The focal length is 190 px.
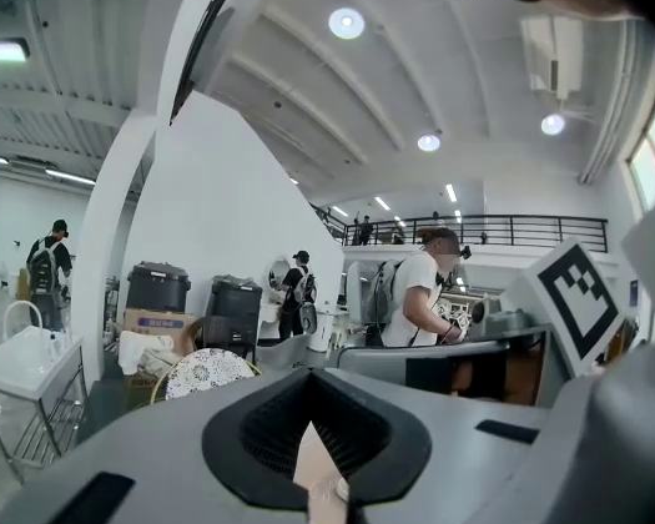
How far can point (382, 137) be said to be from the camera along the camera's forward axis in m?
5.594

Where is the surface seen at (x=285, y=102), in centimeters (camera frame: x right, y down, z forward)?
(-108.7, -457.7, 448.7)

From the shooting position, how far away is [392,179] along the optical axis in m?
6.196

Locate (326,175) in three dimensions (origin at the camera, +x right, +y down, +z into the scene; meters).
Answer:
(-0.009, -3.589, 7.525)

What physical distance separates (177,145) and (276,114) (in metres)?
4.259

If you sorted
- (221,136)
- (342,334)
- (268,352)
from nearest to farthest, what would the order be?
(268,352), (221,136), (342,334)

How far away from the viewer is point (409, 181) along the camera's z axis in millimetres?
5912

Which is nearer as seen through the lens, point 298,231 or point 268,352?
point 268,352

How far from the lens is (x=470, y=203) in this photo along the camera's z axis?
5886 millimetres

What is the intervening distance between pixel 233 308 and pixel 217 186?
5.647ft

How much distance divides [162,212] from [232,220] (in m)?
0.937

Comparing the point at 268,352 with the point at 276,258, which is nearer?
the point at 268,352

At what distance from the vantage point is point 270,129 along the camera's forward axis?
5.321 metres

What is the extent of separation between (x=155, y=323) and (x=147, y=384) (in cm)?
50.9

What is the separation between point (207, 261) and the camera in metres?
2.193

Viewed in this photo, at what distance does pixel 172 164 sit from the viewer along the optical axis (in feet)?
5.992

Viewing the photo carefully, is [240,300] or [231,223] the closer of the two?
[240,300]

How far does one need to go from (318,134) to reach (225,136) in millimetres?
4220

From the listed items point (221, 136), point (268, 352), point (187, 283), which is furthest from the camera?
point (221, 136)

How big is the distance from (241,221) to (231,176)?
0.689 m

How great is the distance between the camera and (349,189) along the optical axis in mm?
7090

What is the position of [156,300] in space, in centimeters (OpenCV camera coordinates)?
(-147.8, 30.8, 123.9)

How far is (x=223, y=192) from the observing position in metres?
2.365
